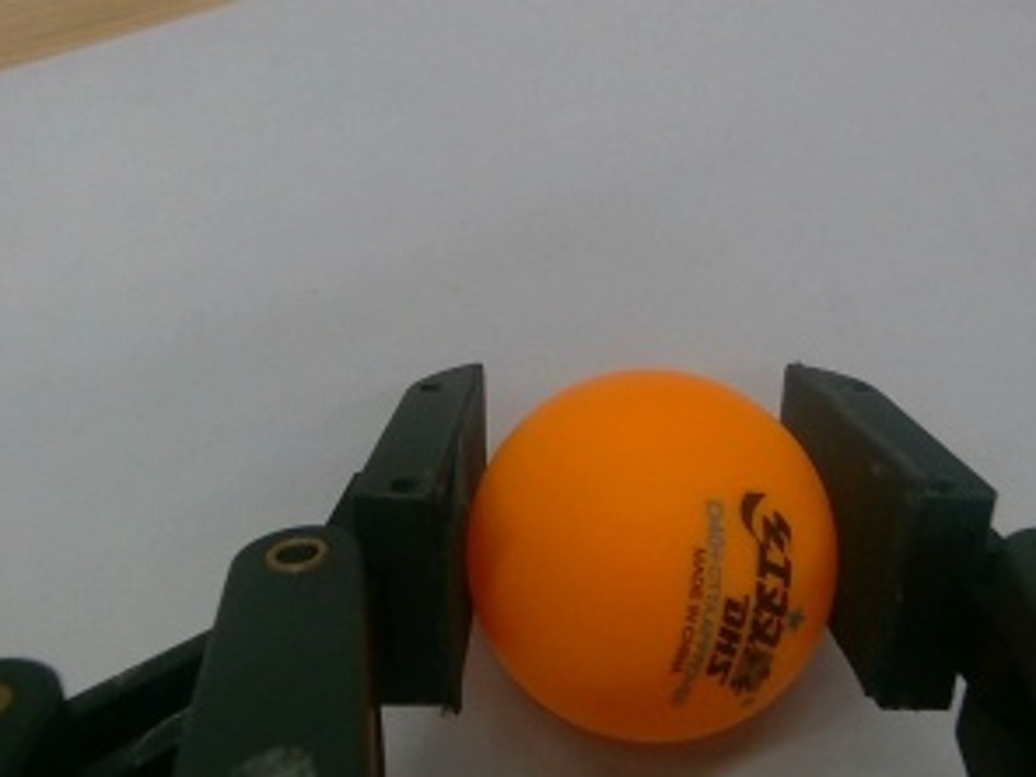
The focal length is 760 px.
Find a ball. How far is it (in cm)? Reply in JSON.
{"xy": [652, 523], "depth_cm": 6.1}
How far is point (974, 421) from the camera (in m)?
0.116
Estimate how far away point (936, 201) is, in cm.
13.8
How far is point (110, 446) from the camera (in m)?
0.117
